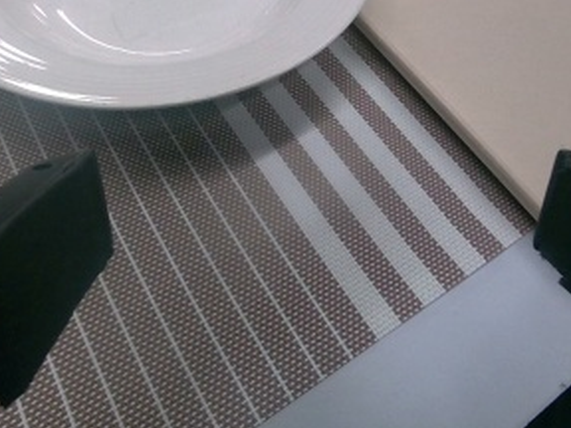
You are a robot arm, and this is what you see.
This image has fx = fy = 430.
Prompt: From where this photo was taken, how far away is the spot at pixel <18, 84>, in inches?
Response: 6.1in.

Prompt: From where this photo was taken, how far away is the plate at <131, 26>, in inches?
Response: 8.1in.

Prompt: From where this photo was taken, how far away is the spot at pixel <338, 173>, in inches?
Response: 7.4in.

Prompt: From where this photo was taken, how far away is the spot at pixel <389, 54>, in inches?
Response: 8.4in.

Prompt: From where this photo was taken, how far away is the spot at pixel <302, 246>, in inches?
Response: 6.8in.

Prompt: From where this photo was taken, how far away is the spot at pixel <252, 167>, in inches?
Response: 7.4in.

